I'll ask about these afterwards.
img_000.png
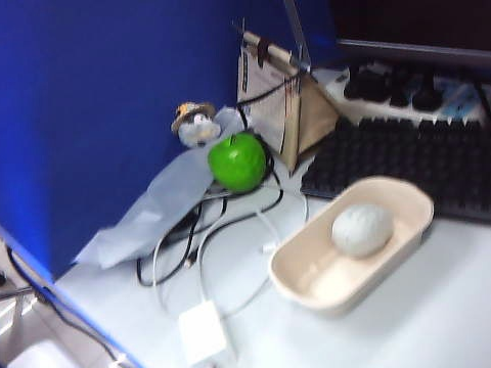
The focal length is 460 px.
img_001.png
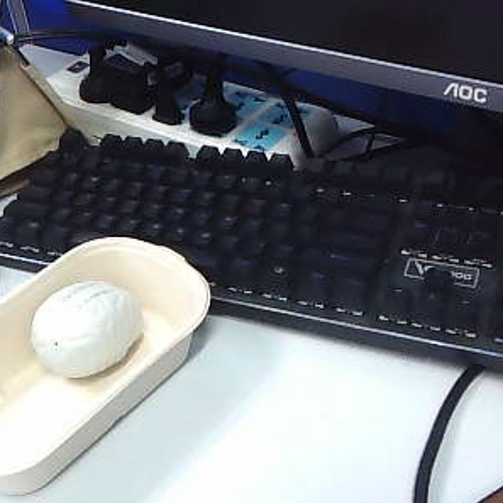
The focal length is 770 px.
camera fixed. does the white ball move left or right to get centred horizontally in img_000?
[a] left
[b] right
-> [a] left
